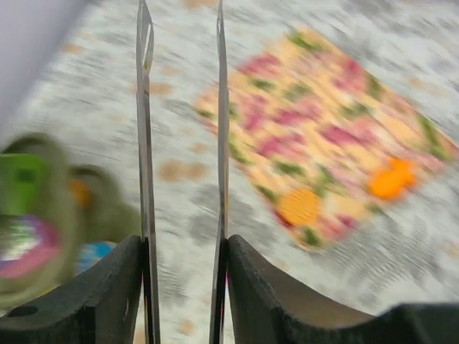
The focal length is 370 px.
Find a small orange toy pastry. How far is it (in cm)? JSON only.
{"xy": [390, 182], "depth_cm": 42.4}
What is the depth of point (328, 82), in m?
0.513
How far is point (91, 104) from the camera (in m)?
0.667
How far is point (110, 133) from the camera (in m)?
0.621
